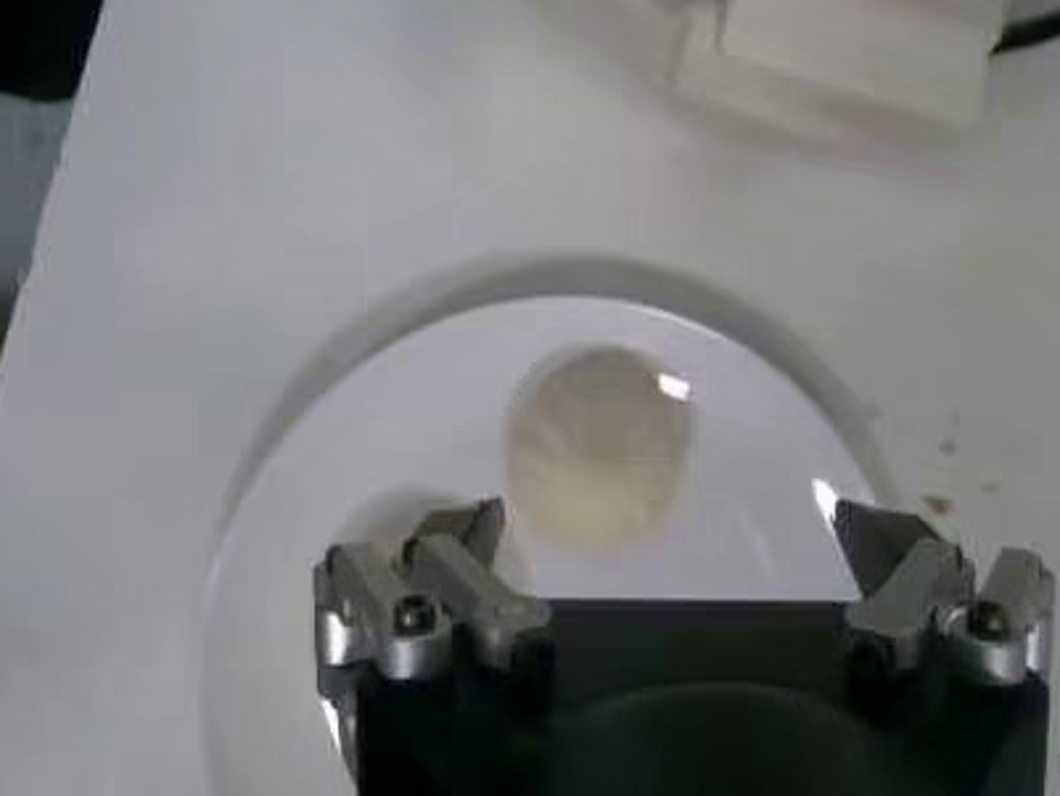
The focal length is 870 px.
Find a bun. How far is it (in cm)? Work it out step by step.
Pixel: (598, 442)
Edge pixels: (598, 347), (598, 546)
Size in the image = 546 - 347 = 199 px
Real size ≈ 9.0 cm
Distance from the camera = focal length · real size / size in the image = 870 · 9.0 / 199 = 39.3 cm
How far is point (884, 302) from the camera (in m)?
0.429
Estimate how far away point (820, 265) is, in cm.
42.5
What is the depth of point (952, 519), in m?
0.424
